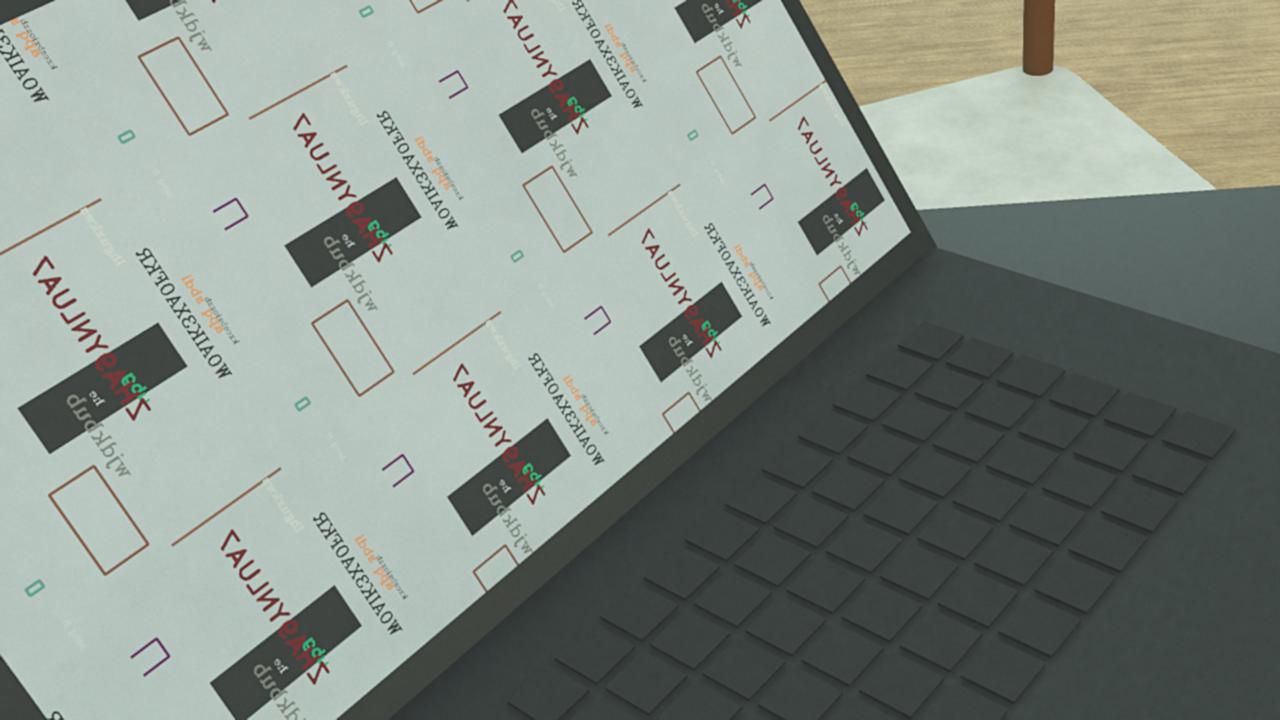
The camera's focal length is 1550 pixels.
- Range to point (1183,676)? Report lengths in inches. No need to be exact. Leave out the unit.
= 16
- What is the range offset of point (683,291) behind point (122,399)? Report lengths in inches. No need to be exact. Leave out the unit.
= 4
- What distance is point (1041,84) from the camera at? Report lengths in inches. No need to be exact. Leave out the unit.
= 56
- Where along the depth axis is point (981,471), counting from the camera? Report lengths in inches. No need to be exact. Leave out the unit.
= 19
- Point (1261,395) — depth? Report lengths in inches. No need to be exact. Leave out the unit.
= 19
- What depth would a depth sensor at the camera report for point (482,499)? Report lengths in inches. No need to be exact. Leave out the unit.
= 18
